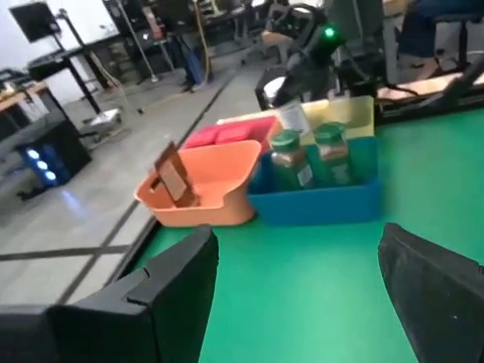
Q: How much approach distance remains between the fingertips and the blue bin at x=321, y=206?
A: ~12.8 inches
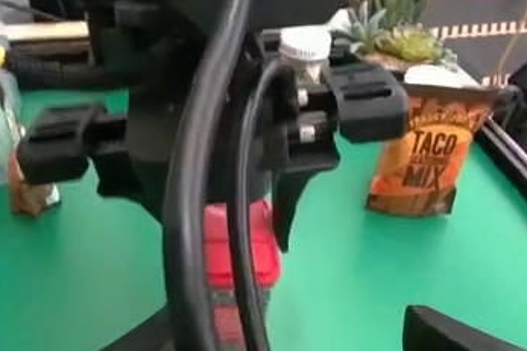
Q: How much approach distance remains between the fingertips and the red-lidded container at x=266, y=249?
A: ~6.4 inches
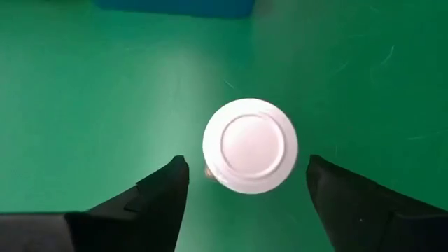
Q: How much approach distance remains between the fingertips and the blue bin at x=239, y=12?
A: ~6.7 inches
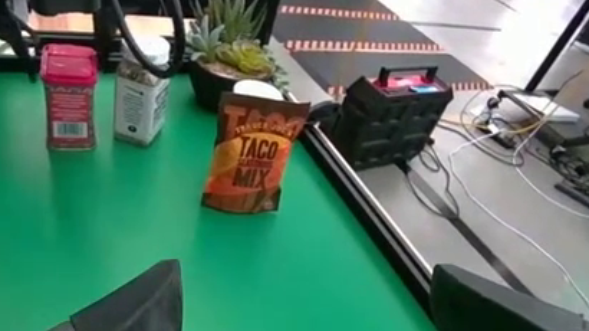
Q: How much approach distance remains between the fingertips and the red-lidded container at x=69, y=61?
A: ~14.0 inches
